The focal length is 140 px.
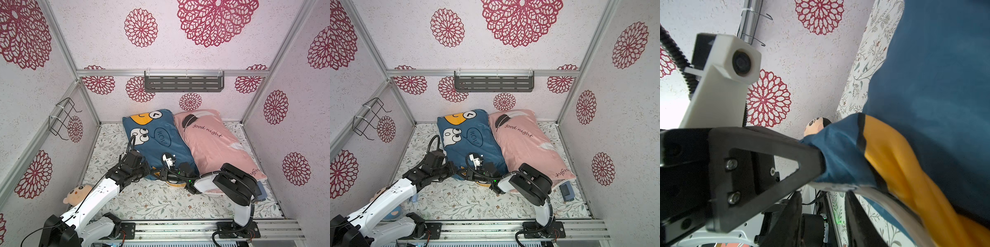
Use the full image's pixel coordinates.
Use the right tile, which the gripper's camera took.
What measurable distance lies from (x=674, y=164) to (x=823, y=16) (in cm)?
55.2

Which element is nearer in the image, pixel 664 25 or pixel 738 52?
pixel 738 52

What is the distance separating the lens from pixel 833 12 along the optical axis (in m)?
0.476

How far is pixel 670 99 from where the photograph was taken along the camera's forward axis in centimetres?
47.5

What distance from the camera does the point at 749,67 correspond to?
0.385 ft

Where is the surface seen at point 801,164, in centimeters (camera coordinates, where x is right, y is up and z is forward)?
(-1.5, -2.4, 8.7)

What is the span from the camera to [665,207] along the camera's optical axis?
0.070 metres

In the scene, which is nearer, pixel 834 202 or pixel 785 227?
pixel 785 227

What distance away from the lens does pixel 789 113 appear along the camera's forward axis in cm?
57.4

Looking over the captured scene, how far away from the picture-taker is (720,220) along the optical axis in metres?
0.087

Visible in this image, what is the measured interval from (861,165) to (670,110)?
2.319 ft

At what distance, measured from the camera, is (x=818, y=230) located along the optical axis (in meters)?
0.317

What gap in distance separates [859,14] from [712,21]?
0.495 meters

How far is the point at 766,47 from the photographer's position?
0.478 metres

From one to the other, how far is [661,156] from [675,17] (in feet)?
2.022

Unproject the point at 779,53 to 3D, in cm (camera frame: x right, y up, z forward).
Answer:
(-16.3, 23.7, 49.2)

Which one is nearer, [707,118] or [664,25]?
[707,118]

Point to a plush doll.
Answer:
(816, 125)
